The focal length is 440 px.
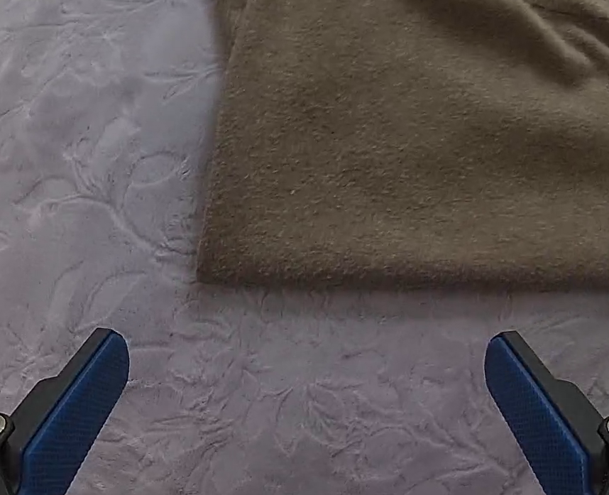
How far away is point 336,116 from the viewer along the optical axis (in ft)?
0.81

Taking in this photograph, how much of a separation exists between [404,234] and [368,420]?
4.51 inches

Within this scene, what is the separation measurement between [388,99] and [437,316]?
0.448 feet

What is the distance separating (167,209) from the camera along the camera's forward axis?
0.870 feet

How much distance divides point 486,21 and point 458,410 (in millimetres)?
269

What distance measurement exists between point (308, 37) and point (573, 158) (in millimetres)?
195

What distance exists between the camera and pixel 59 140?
0.27m

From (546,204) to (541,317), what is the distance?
76 millimetres

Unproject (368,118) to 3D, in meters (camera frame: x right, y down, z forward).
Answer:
(0.038, -0.075, 0.248)

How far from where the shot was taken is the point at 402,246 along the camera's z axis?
0.24 metres

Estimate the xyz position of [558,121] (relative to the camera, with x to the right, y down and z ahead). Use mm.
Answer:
(176, -83, 256)

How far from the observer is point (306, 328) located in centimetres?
25.9

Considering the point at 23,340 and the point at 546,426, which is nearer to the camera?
the point at 546,426

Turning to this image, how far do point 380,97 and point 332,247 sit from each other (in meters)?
0.10

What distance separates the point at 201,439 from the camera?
9.72 inches

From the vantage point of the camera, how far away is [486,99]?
0.26 meters

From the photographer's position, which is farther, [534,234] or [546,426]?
[534,234]

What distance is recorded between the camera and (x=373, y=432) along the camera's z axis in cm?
25.1

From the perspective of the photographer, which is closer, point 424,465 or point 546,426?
point 546,426

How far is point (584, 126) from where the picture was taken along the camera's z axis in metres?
0.26

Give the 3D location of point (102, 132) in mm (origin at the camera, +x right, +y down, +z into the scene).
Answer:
(-138, -76, 269)
